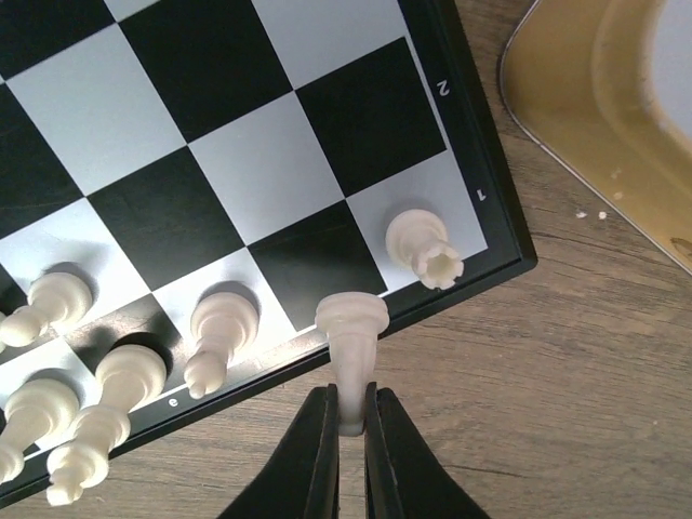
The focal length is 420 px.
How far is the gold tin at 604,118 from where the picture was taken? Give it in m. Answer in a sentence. From the lens, the gold tin at 604,118 is about 0.090 m away.
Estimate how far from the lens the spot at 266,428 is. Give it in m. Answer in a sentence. The z-distance from the camera to the spot at 266,428 is 0.164 m.
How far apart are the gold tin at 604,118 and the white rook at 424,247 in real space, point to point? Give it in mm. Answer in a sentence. Measured in 3D, the distance from the gold tin at 604,118 to the white rook at 424,247 is 47 mm.
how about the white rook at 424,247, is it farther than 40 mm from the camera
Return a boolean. true
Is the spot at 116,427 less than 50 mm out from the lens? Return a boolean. false
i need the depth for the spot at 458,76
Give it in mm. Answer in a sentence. Seen from the camera, the spot at 458,76 lies at a depth of 112 mm.
